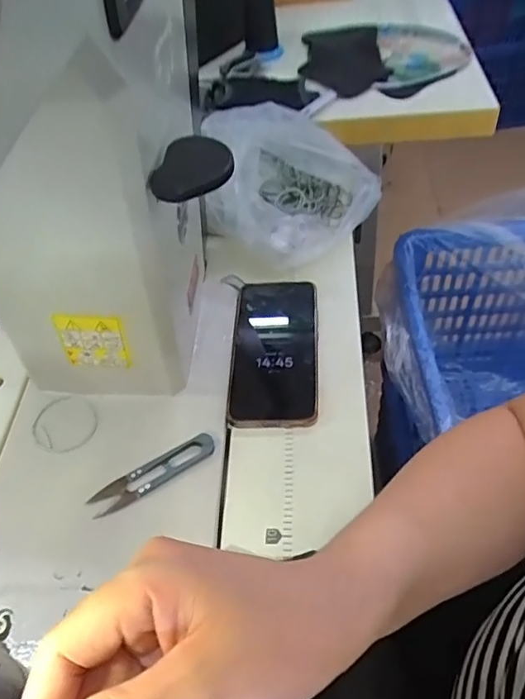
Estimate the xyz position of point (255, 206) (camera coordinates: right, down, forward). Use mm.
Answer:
(-7, -139, 517)

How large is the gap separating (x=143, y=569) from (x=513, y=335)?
99.2 cm

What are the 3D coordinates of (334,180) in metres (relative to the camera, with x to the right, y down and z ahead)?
(0.080, -0.188, 0.594)

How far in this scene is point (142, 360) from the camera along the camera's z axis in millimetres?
422

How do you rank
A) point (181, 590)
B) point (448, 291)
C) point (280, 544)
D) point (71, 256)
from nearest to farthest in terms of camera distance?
point (181, 590) < point (71, 256) < point (280, 544) < point (448, 291)

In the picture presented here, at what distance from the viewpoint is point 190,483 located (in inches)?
16.03

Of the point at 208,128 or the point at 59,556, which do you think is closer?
the point at 59,556

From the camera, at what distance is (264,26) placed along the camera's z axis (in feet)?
2.526

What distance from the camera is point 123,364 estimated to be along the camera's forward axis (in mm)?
424

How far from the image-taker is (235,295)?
0.538 meters

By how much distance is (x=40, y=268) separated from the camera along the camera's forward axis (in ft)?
1.164

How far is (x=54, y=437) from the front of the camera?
1.419 feet

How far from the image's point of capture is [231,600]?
0.185 m

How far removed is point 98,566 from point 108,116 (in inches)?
11.37

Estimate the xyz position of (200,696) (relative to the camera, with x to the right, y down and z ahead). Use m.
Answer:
(-0.020, 0.112, 0.169)

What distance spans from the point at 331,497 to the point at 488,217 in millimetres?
624

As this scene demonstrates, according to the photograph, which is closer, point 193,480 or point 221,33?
point 193,480

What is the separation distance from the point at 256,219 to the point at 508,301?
614mm

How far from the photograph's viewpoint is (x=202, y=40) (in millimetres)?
850

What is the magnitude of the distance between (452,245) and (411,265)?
115mm

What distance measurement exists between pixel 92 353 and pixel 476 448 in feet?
0.932

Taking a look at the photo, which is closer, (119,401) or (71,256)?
(71,256)

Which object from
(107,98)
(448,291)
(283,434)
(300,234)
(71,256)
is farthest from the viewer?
(448,291)
